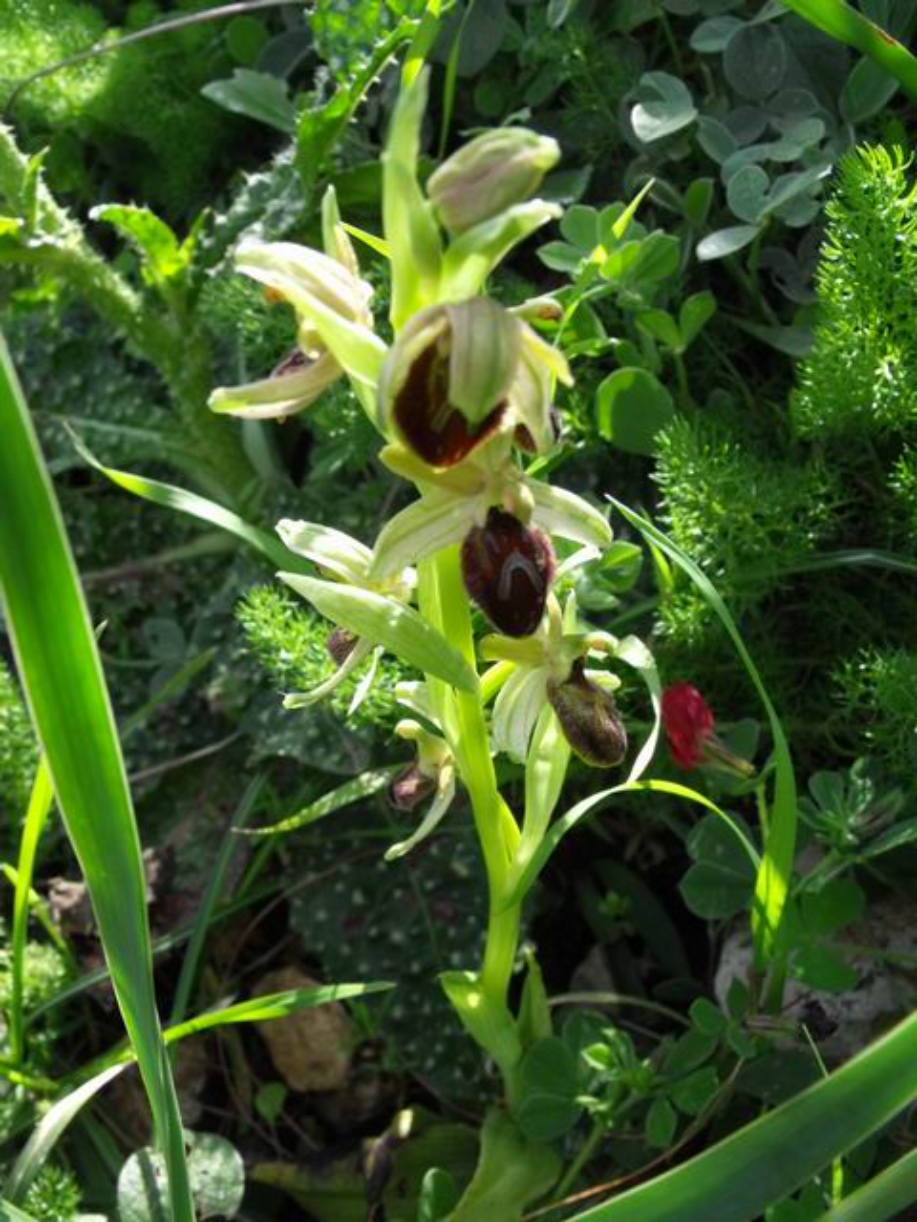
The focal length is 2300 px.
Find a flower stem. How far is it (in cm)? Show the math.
Position in the image: (484, 808)
Endpoints: (446, 552), (511, 1091)
Apparent size = √((511 − 446)² + (1091 − 552)²) = 543 px
Real size ≈ 9.2 cm
Distance from the camera = focal length × real size ÷ apparent size = 2300 × 9.2 ÷ 543 = 39.0 cm
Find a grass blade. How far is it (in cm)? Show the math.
Position in the image: (782, 760)
Endpoints: (618, 501), (774, 955)
Apparent size = √((774 − 618)² + (955 − 501)²) = 480 px
Real size ≈ 8.2 cm
Distance from the camera = focal length × real size ÷ apparent size = 2300 × 8.2 ÷ 480 = 39.3 cm
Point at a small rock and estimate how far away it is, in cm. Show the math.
Position in the image: (306, 1037)
Endpoints: (276, 972), (333, 1089)
Apparent size = √((333 − 276)² + (1089 − 972)²) = 130 px
Real size ≈ 2.8 cm
Distance from the camera = focal length × real size ÷ apparent size = 2300 × 2.8 ÷ 130 = 49.5 cm
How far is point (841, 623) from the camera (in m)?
0.46
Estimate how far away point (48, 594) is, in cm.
31.8
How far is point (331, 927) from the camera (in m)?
0.49
